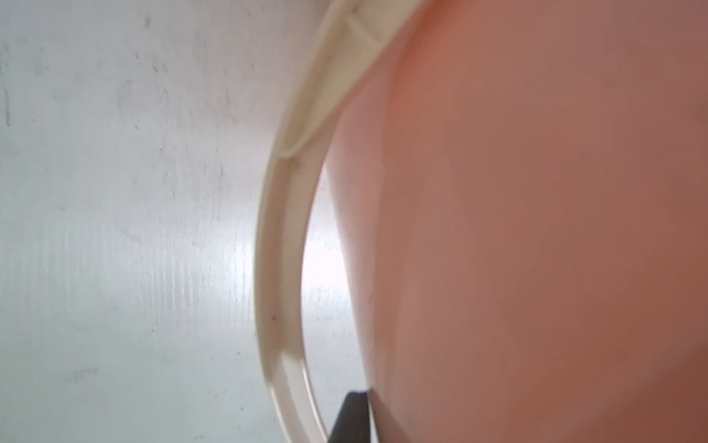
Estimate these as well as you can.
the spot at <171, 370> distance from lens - 27 cm
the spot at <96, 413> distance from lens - 27 cm
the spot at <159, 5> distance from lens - 19 cm
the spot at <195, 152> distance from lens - 22 cm
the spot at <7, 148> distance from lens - 20 cm
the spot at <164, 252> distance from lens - 24 cm
